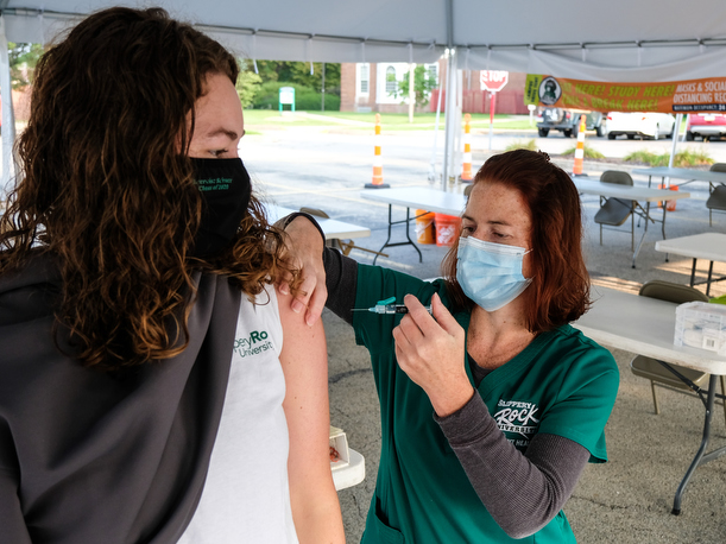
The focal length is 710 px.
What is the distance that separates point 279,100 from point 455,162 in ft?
85.0

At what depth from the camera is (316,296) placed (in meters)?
1.09

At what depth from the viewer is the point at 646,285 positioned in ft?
12.4

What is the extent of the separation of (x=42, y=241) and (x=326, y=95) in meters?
38.6

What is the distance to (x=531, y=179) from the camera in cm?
152

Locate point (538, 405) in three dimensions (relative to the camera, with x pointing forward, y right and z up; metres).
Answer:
(1.39, 0.35, -0.26)

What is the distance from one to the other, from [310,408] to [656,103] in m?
7.21

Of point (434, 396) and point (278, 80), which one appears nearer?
point (434, 396)

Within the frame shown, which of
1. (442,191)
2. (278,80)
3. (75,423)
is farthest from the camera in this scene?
(278,80)

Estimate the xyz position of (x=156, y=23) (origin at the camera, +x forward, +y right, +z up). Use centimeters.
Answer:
(88, -25, 30)

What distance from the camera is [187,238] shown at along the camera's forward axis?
35.1 inches

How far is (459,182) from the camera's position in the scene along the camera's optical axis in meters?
9.09

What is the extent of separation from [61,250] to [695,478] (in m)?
3.27

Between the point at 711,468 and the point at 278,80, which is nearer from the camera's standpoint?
the point at 711,468

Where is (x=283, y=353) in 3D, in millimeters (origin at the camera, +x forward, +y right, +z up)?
(1043, -115, -118)

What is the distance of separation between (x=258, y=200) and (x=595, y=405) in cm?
73

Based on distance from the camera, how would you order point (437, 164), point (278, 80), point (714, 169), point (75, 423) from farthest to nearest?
point (278, 80) → point (437, 164) → point (714, 169) → point (75, 423)

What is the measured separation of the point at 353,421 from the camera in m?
3.83

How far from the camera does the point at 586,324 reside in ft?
10.6

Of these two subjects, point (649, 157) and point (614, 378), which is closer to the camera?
point (614, 378)

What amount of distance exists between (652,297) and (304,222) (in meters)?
2.71

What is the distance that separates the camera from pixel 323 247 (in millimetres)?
1622

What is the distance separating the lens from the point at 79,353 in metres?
0.80
